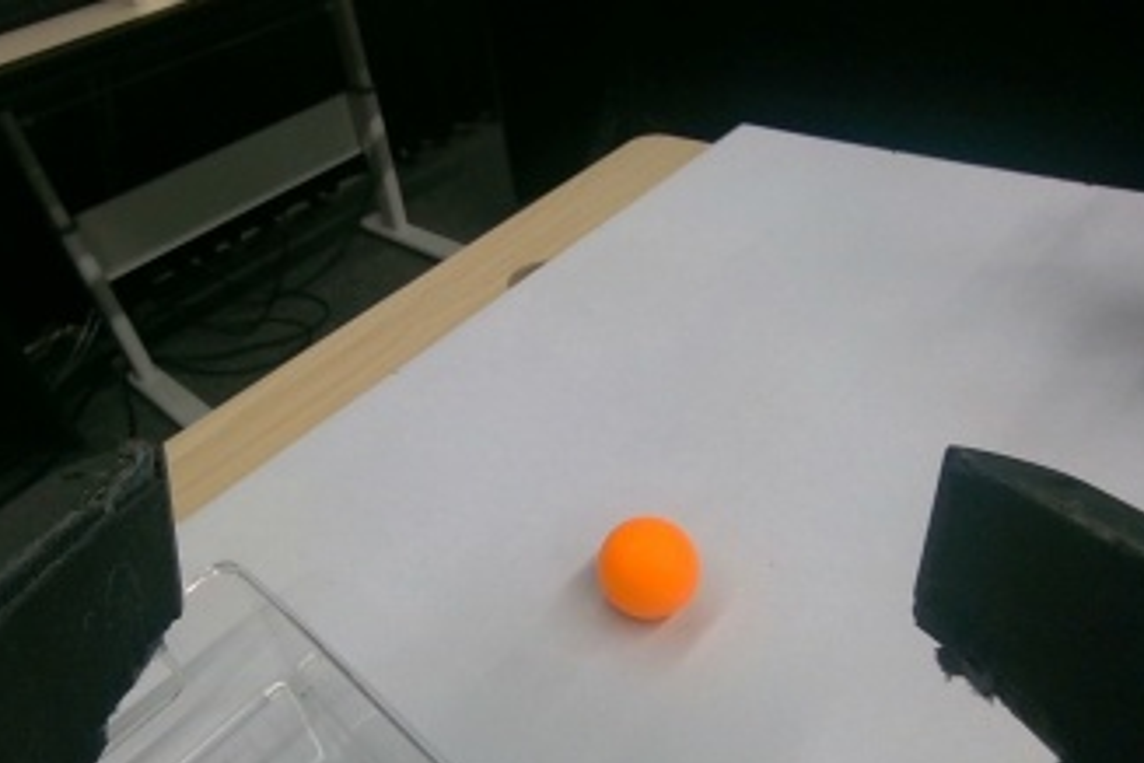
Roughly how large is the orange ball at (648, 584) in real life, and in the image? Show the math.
True size ~ 4.1 cm
Endpoints: (648, 516), (648, 621)
Size in pixels = 621 - 516 = 105 px
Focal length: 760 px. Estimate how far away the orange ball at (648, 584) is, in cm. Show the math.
Distance = focal length * true size / size in pixels = 760 * 4.1 / 105 = 29.7 cm
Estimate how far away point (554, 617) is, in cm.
32.7
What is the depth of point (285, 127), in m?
1.887
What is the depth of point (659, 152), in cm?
68.7
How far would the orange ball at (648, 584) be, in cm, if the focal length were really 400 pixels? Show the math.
Distance = focal length * true size / size in pixels = 400 * 4.1 / 105 = 15.6 cm
